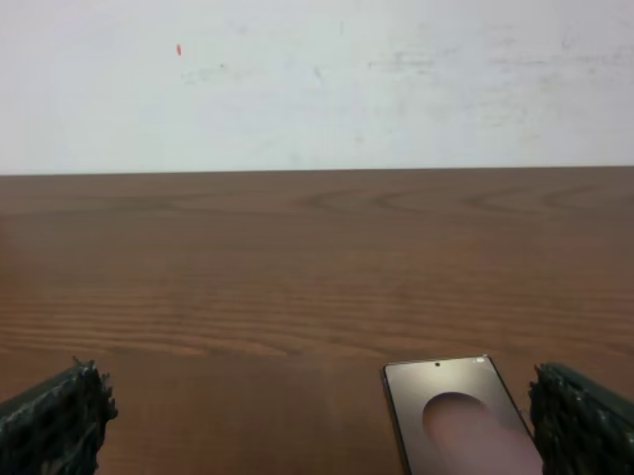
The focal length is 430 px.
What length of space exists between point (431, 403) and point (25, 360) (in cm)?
30.1

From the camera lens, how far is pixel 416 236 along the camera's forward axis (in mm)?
455

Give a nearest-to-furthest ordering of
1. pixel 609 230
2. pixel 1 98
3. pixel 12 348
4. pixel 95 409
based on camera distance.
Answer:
pixel 95 409, pixel 12 348, pixel 609 230, pixel 1 98

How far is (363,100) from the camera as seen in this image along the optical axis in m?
0.562

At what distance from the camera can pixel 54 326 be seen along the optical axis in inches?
13.97

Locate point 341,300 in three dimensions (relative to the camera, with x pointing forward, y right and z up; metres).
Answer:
(0.374, 0.021, -0.054)

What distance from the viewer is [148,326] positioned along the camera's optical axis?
1.159 feet

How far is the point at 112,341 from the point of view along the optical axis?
0.339 meters

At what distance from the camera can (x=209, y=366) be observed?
1.035 ft

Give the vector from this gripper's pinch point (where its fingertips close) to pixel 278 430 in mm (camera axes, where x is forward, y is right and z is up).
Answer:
(173, -22, -88)

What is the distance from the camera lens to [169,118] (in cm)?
58.6

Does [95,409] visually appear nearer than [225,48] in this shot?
Yes

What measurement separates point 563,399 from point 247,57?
0.543 metres

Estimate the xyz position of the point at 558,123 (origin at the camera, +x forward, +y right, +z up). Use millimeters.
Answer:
(565, 317, 150)

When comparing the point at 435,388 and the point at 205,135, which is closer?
the point at 435,388

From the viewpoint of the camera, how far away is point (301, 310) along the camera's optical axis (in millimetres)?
364

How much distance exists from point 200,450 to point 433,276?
0.807 feet

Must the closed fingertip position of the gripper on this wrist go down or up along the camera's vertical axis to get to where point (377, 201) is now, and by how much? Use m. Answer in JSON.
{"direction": "up", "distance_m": 0.078}

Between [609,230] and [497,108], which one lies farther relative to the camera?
[497,108]

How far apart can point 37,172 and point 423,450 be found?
65.8 cm

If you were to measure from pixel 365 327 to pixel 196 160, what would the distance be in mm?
390

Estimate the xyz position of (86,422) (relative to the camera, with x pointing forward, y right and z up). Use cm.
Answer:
(8.7, -4.7, -3.8)

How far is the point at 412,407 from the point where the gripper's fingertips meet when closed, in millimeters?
209

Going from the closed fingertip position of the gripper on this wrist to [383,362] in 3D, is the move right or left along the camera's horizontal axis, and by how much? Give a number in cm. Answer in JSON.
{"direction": "right", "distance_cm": 5.1}

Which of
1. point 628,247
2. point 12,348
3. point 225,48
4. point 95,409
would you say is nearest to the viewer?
point 95,409

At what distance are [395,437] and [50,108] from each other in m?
0.610

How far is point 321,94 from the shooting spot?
559 mm
